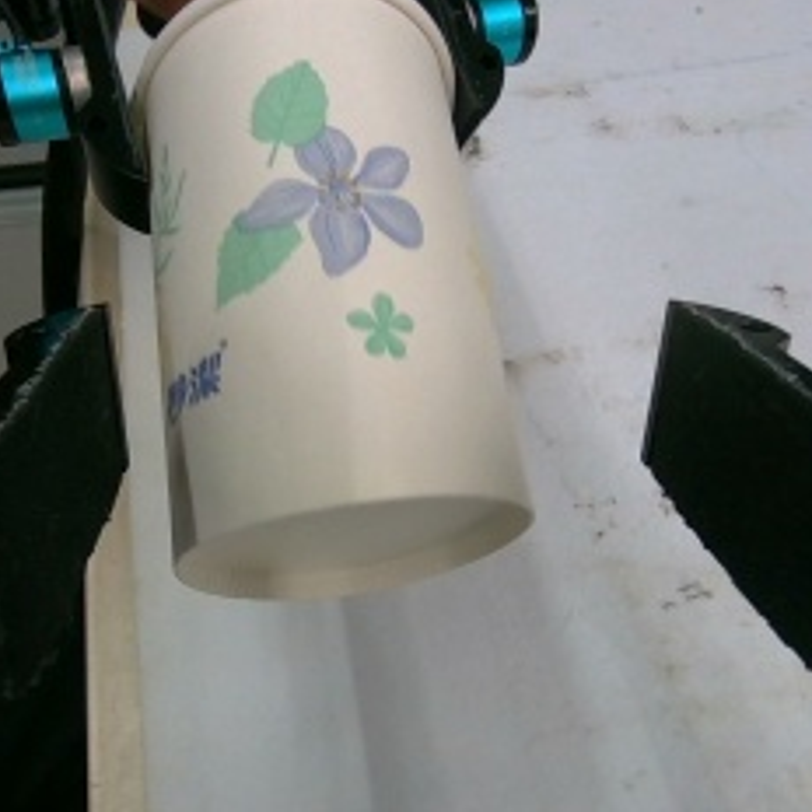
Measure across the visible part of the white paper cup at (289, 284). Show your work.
Actual span ≈ 4.7 cm
Edges: (159, 296), (476, 267)
Span in pixels = √((476 − 159)² + (296 − 267)²) = 318 px
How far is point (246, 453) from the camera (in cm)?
9.7
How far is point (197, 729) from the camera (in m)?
0.204
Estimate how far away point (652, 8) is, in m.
0.459
